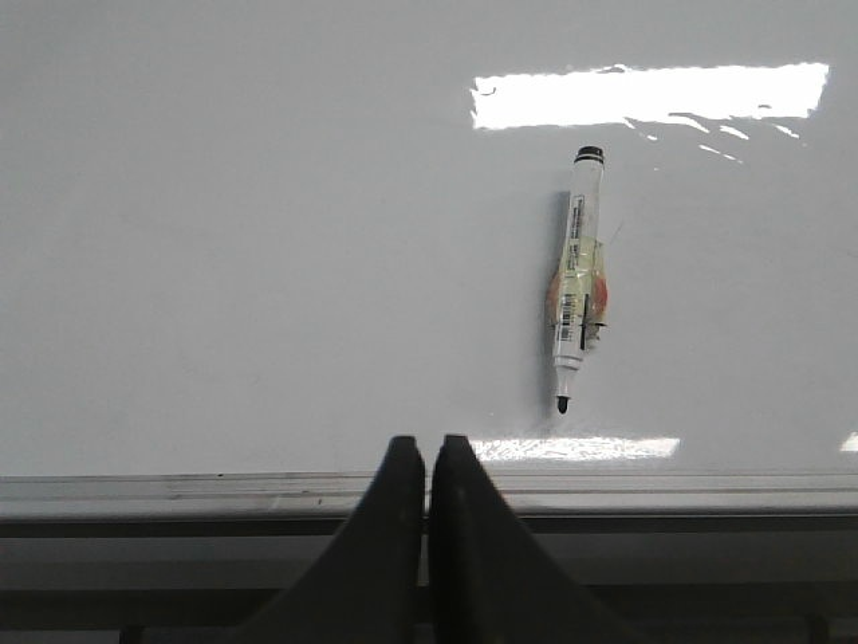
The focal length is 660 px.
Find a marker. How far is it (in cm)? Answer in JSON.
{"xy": [579, 260], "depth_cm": 32.7}
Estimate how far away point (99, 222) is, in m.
0.356
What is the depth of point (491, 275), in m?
0.351
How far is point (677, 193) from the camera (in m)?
0.366
